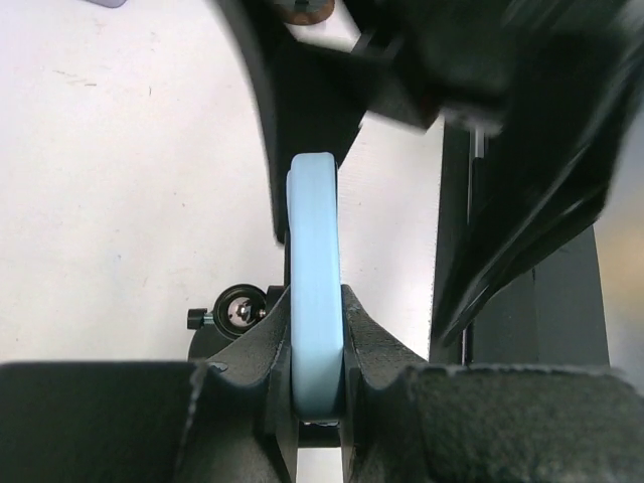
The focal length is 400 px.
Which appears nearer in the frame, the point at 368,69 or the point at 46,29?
the point at 368,69

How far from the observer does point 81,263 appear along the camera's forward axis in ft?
1.199

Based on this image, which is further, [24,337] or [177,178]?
[177,178]

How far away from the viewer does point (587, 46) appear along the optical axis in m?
0.082

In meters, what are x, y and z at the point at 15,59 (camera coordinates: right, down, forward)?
(-0.361, -0.220, 0.457)

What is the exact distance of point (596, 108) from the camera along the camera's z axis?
0.290ft

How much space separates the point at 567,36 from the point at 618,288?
16.02 inches

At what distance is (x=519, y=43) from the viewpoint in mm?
111

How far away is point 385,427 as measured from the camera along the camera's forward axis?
4.7 cm

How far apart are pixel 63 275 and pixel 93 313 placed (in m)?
0.049

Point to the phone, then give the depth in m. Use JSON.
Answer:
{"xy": [314, 262], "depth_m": 0.105}

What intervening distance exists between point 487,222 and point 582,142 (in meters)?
0.034

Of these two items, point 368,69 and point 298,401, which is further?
point 368,69

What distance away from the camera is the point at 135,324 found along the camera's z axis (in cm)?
34.7

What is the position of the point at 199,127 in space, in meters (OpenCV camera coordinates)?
(-0.139, -0.134, 0.439)

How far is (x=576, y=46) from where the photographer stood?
0.274ft

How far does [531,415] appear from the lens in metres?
0.031
